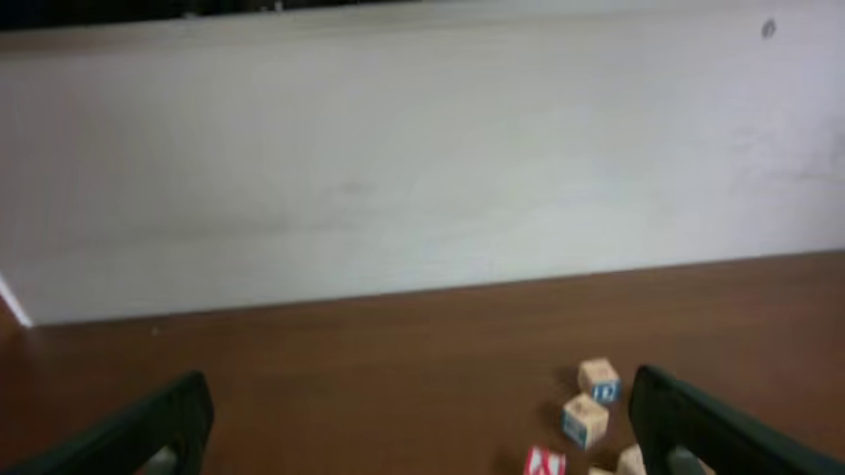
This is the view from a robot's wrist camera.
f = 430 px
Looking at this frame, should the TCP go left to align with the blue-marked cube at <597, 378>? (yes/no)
No.
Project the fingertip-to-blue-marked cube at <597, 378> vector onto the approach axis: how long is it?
26.2 centimeters.
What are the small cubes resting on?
The small cubes are resting on a brown surface.
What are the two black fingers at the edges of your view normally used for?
Gripping and picking up objects
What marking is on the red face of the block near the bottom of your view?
The red face has a white letter-like marking on it.
